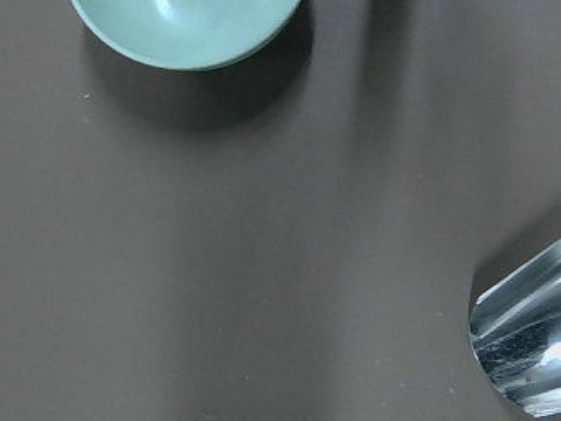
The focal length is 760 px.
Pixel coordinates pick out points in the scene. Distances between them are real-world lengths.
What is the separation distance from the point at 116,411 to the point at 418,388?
175 mm

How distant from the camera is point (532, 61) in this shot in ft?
1.400

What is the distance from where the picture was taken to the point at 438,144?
43.0 centimetres

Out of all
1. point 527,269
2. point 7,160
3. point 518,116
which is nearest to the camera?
point 527,269

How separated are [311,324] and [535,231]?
0.136 metres

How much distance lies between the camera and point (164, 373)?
0.441 m

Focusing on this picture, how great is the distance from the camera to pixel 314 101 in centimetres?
44.1

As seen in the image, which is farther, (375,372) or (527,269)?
(375,372)

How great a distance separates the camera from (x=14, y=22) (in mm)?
468

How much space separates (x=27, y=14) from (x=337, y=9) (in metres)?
0.186

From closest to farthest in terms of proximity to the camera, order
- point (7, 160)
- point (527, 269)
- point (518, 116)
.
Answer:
point (527, 269)
point (518, 116)
point (7, 160)

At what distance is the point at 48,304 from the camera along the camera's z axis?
453 millimetres

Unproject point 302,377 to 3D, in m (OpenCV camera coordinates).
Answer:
(0.013, 0.095, 0.431)

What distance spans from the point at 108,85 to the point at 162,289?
4.93 inches

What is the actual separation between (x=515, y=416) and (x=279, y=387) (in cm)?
13.3

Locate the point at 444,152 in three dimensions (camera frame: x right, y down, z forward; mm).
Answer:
(93, -32, 429)

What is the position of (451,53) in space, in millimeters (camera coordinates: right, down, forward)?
(97, -88, 433)

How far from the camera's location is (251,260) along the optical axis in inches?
17.30

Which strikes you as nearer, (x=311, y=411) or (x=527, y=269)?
(x=527, y=269)

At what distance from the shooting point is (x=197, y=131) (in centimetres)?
44.9

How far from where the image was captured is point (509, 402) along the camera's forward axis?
0.416 m

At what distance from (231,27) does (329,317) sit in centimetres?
17.5
